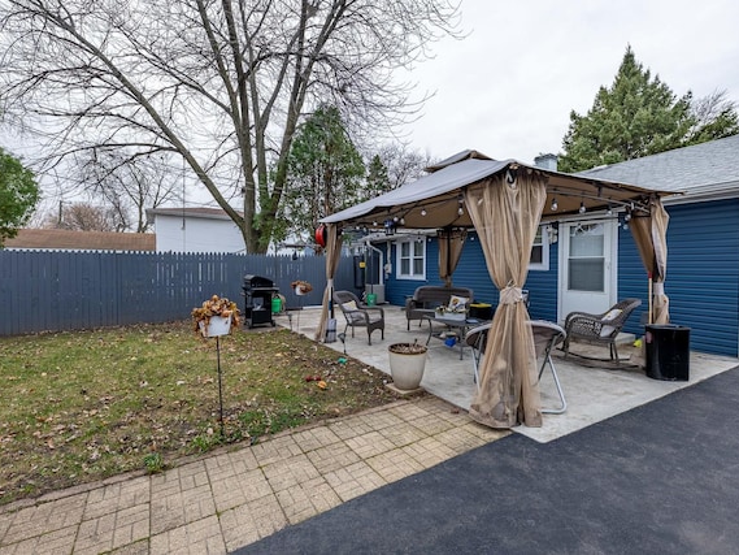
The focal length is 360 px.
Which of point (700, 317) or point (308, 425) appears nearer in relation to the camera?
point (308, 425)

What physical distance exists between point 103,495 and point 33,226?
3126cm

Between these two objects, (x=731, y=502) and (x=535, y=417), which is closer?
(x=731, y=502)

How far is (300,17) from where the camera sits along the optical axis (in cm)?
830

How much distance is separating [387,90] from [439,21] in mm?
1666

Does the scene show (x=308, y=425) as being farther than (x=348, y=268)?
No

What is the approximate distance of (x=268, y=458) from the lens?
8.74ft

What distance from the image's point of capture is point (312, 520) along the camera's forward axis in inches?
78.5

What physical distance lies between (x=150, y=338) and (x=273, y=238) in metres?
6.54

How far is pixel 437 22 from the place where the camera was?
7161 mm

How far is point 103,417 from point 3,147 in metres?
10.3

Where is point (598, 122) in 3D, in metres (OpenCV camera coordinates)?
(12.03, -8.12, 18.63)

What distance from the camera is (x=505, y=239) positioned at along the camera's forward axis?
3.28m

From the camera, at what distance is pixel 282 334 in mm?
7459

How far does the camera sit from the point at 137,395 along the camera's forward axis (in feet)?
12.9

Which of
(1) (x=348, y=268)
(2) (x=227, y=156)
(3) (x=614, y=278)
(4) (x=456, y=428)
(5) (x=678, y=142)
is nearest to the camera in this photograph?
(4) (x=456, y=428)

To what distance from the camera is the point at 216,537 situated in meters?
1.87

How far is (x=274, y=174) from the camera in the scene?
441 inches

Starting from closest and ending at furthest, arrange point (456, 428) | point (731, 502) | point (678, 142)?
point (731, 502)
point (456, 428)
point (678, 142)

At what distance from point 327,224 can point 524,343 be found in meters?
4.31

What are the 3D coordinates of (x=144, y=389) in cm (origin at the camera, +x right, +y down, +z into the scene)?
(-259, 129, 414)

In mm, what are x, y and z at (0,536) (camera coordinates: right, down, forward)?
(-1938, 1360, 1894)

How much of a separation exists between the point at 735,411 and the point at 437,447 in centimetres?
308
